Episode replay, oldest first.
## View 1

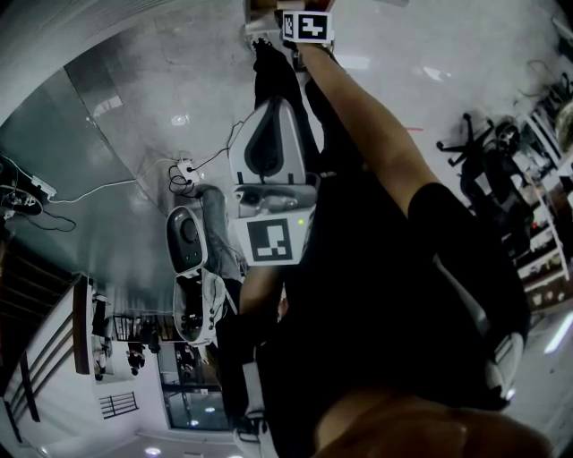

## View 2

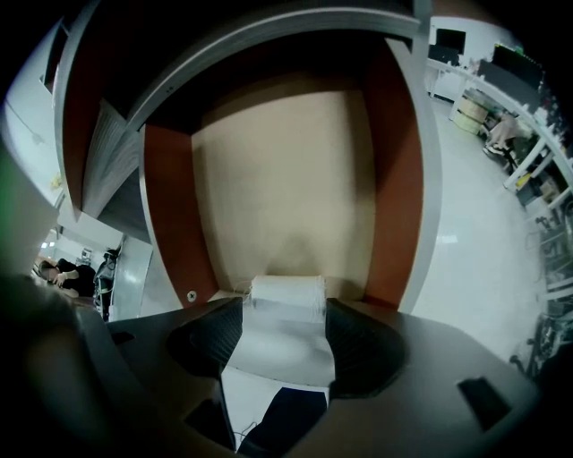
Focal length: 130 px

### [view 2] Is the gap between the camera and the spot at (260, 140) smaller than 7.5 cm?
no

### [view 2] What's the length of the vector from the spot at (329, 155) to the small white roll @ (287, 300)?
11 cm

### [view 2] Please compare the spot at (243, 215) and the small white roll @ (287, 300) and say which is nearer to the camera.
the small white roll @ (287, 300)

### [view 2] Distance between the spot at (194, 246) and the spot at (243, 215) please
6 cm

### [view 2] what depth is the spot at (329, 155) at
9 cm

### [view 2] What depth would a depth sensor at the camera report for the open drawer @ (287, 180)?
10 cm

